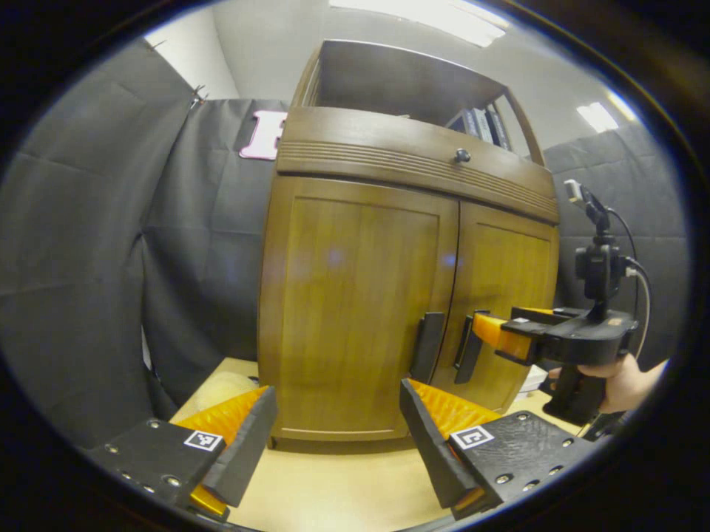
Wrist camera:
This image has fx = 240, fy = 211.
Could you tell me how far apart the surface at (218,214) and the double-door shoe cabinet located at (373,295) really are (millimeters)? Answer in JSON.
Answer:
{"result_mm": 752}
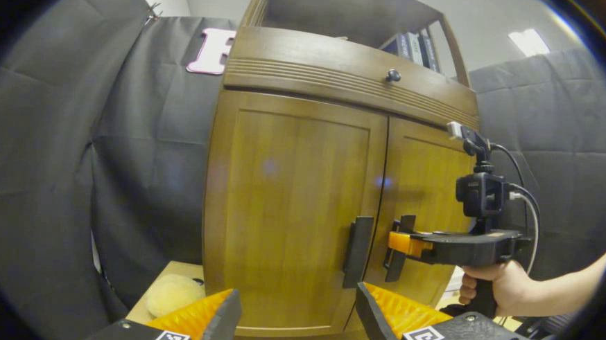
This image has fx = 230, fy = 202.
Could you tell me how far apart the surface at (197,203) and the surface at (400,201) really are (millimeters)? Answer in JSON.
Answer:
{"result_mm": 739}
